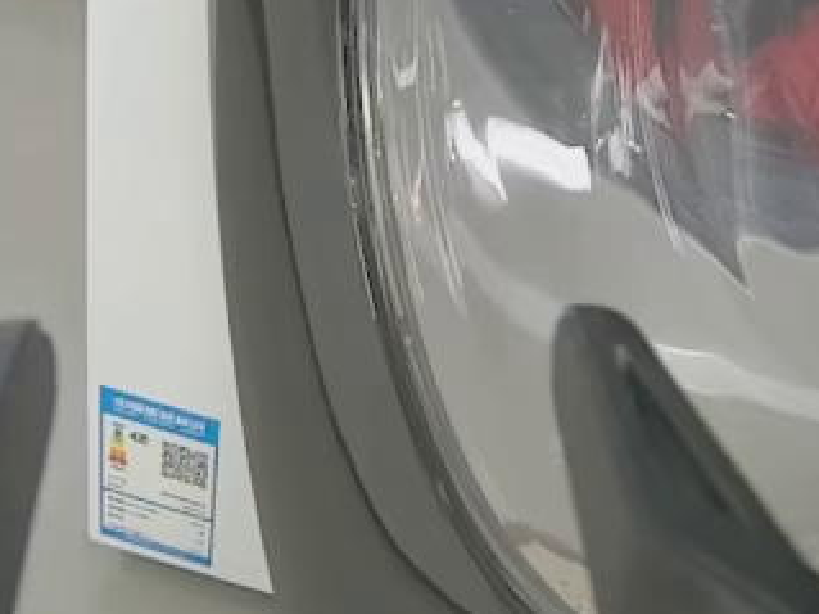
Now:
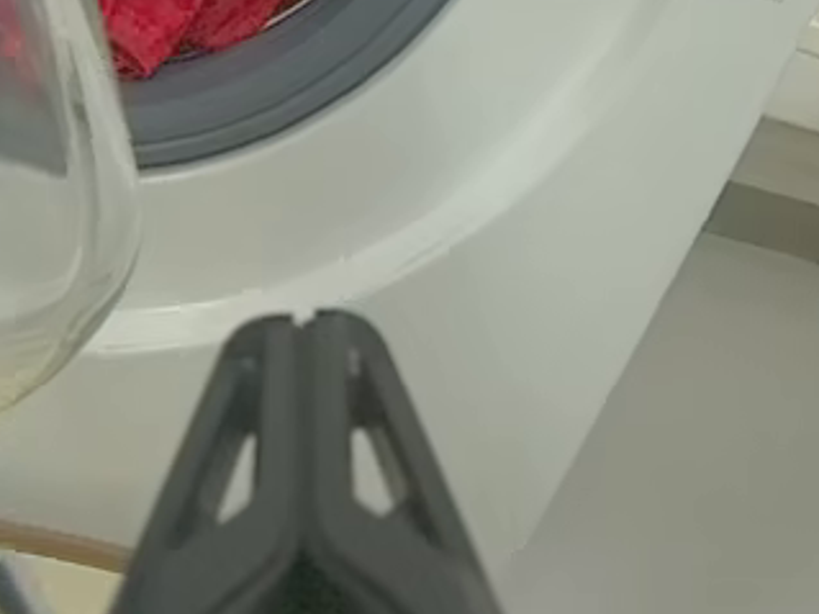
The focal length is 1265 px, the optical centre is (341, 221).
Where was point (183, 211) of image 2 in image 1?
out of view
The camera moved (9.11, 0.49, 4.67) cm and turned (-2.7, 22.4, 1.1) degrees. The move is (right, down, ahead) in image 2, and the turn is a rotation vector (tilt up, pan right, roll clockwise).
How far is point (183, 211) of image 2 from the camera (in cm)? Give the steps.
Match in image 1: out of view, so can't triangulate
Depth ≈ 54.4 cm
